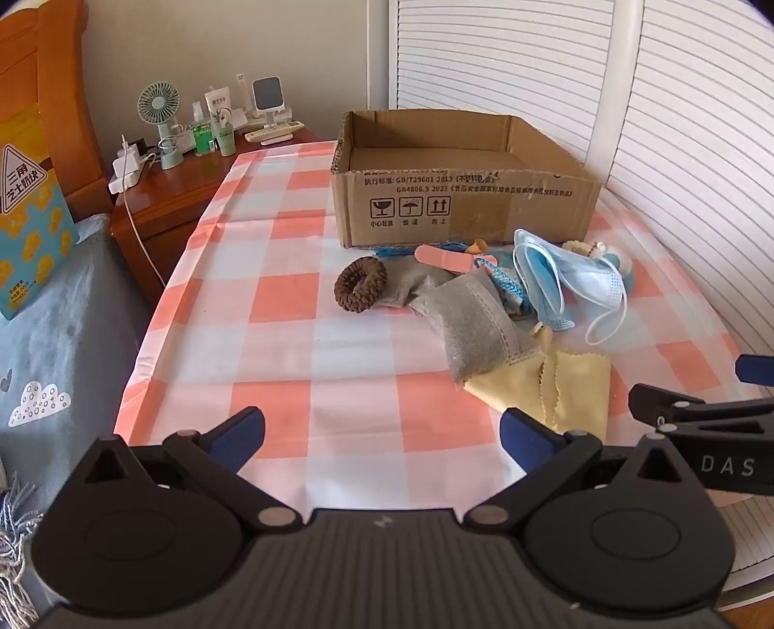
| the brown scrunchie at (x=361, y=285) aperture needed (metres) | 0.043 |
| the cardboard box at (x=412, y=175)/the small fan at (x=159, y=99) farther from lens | small fan |
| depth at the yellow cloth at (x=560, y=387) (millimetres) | 214 |
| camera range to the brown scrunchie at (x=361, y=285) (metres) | 0.256 |
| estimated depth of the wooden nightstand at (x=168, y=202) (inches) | 21.7 |
